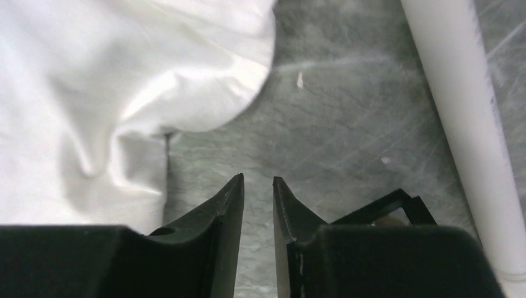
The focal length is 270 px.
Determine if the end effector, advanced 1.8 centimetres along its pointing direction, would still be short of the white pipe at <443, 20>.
Yes
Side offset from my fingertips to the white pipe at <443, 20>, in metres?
Right: 0.08 metres
